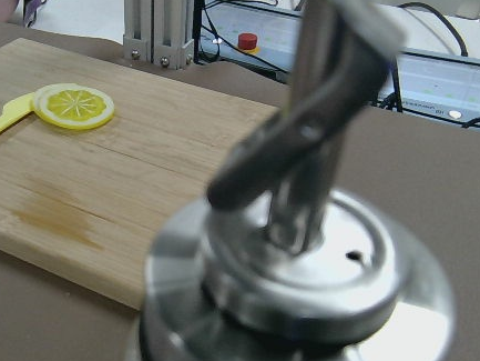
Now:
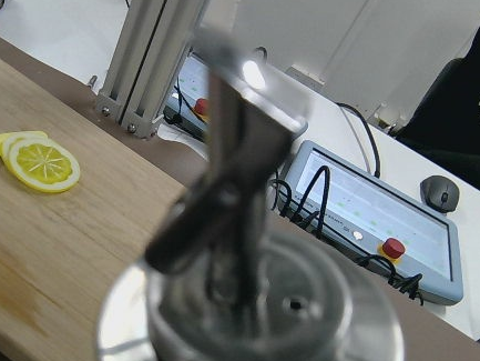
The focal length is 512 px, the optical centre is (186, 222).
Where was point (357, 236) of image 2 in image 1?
[454, 115]
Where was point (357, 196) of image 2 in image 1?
[445, 79]
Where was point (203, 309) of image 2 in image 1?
moved
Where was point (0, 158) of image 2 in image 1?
[33, 112]
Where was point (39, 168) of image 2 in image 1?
[71, 109]
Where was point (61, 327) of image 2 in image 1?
[116, 239]
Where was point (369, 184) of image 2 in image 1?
[458, 65]
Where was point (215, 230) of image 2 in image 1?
moved
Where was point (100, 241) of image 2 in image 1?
[146, 159]
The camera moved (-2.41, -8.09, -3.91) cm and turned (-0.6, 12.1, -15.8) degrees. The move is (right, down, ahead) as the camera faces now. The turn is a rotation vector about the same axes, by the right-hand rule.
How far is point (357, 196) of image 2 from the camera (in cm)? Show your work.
Same point in image 1: (445, 79)
Lens distortion: small
Without the rotation = (445, 79) rotated by (0.6, -12.1, 15.8) degrees = (349, 141)
Shift in y = 141 - 196 = -55 px
Pixels from centre = 141 - 222 = -81 px
Depth = (focal length * move down - pixels from centre * move ahead) / shift = (512 * (-8.09) - (-81) * (-3.91)) / (-55) = (-4142.08 - 316.71) / (-55) = -4458.79 / (-55) = 81.1 cm
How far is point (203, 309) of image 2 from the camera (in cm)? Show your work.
Same point in image 1: it moved, so can't triangulate
Depth: about 13.7 cm
